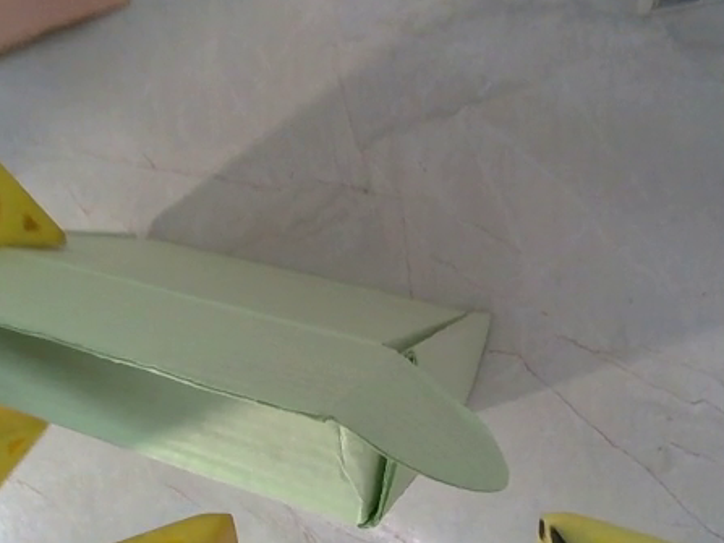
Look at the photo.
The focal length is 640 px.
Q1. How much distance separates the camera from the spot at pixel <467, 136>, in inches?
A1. 9.2

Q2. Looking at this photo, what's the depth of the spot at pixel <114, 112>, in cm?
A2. 28.3

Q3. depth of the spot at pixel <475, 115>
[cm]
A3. 23.2

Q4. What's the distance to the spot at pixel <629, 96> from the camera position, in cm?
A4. 21.6

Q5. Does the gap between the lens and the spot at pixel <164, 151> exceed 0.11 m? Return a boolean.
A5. true

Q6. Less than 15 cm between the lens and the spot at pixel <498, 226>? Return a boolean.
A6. false

